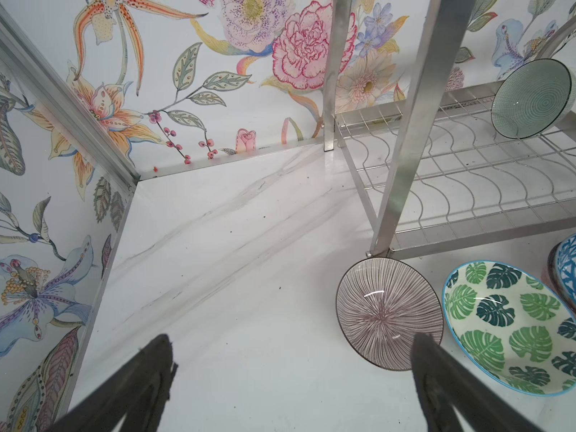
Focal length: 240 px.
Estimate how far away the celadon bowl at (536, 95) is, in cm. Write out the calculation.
Real span ≈ 10.9 cm
Edge pixels: (514, 71), (551, 125)
Span in the image = √((551 - 514)² + (125 - 71)²) = 65 px
Depth = focal length · real span / span in the image = 240 · 10.9 / 65 = 40.2 cm
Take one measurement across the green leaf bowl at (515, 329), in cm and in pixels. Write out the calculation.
Real span ≈ 11.0 cm
Edge pixels: (476, 365), (551, 290)
Span in the image = √((551 - 476)² + (365 - 290)²) = 106 px
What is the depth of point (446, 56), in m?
0.136
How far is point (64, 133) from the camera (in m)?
0.431
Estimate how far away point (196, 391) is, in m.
0.296
